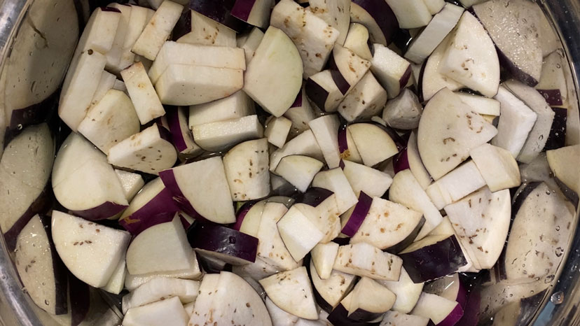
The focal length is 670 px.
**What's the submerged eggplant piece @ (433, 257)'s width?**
2.0 centimetres

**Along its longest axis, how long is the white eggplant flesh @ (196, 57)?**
4.0 centimetres

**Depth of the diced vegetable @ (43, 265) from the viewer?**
30.1 centimetres

